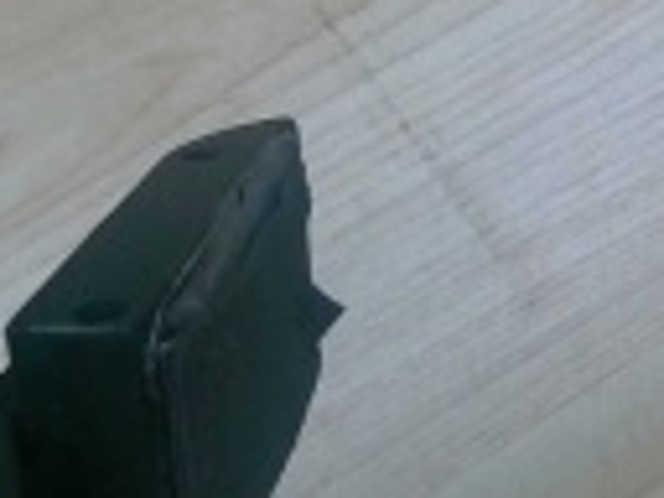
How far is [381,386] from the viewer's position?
188mm

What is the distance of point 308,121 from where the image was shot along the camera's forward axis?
0.688 ft

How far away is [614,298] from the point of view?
190 millimetres

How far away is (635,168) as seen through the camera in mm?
200

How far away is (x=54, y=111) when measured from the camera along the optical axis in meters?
0.21

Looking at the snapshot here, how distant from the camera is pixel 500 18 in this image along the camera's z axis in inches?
8.49

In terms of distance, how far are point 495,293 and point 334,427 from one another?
0.115 feet

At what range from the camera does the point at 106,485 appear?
0.261 feet

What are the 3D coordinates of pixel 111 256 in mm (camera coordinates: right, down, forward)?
(-15, 0, 86)

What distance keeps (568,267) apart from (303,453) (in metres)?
0.05

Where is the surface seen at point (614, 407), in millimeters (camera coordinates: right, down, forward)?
(47, 26, 182)

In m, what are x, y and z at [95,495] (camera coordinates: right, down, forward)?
(-0.015, 0.016, 0.080)

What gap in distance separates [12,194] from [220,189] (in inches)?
4.81

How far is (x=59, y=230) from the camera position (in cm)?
20.5

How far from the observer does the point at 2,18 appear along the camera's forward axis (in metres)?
0.23
